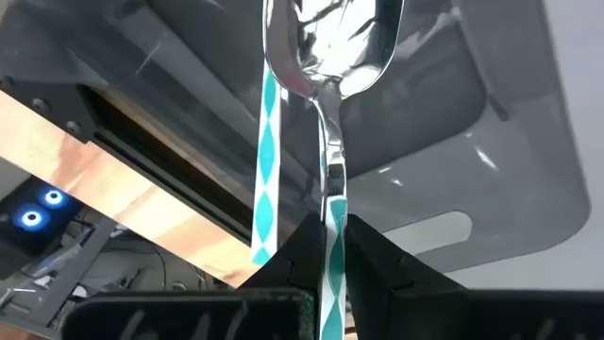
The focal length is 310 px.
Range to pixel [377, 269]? About 6.6 centimeters
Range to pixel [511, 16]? About 13.8 centimeters
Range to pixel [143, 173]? About 21.7 centimeters
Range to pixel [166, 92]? About 17.4 centimeters
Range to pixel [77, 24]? About 14.4 centimeters
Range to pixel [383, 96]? About 17.3 centimeters
